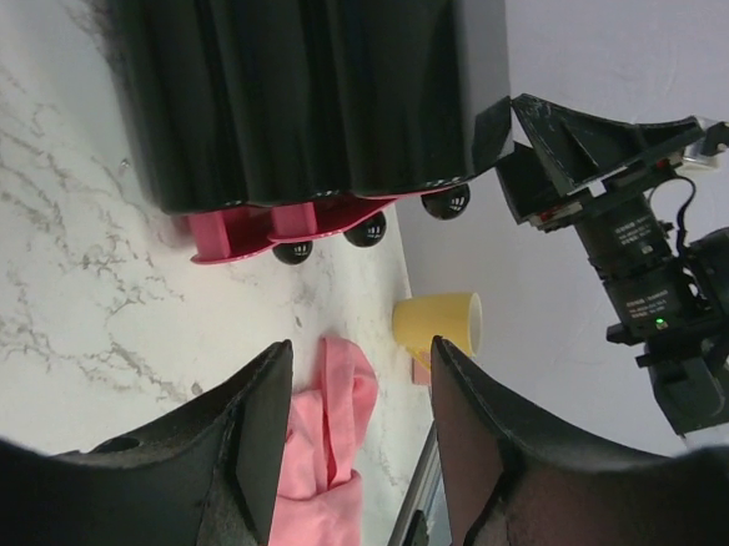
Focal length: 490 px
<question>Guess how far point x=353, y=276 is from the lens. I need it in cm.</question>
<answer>53 centimeters.</answer>
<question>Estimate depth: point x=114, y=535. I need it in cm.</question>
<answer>5 centimeters.</answer>
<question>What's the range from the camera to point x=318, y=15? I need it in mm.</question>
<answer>208 millimeters.</answer>
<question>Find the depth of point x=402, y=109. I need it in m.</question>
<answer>0.21 meters.</answer>
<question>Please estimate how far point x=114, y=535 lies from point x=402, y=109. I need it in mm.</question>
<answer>190 millimeters.</answer>
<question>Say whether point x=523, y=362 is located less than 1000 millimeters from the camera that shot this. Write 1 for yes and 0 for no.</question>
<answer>1</answer>
